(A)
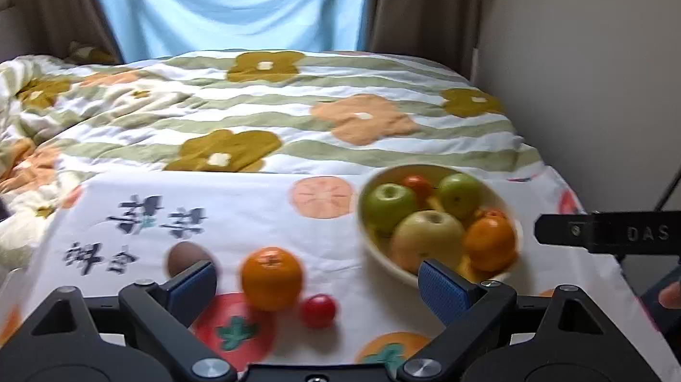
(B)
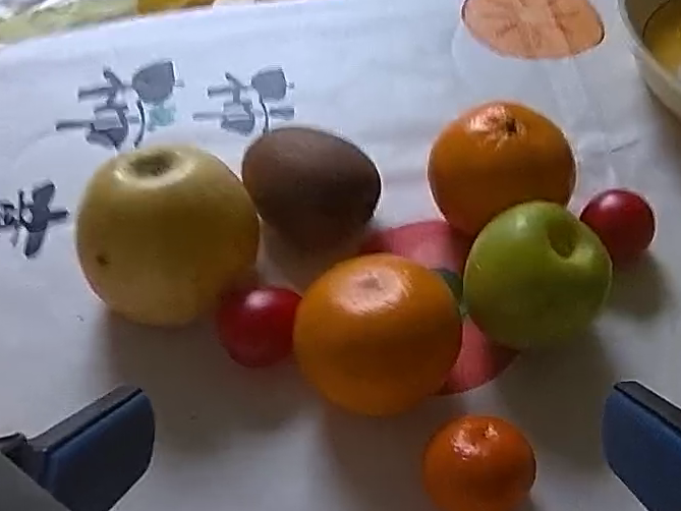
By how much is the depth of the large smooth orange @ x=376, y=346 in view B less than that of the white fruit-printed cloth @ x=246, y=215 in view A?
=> 6.6 inches.
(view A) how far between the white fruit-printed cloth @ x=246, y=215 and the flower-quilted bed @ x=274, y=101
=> 26.7 inches.
